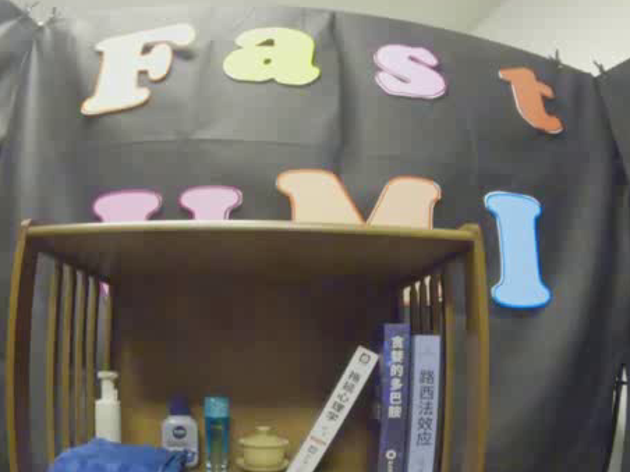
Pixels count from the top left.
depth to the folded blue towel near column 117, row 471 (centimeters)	45
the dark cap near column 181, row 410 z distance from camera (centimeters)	67
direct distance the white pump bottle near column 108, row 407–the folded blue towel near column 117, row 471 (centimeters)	21
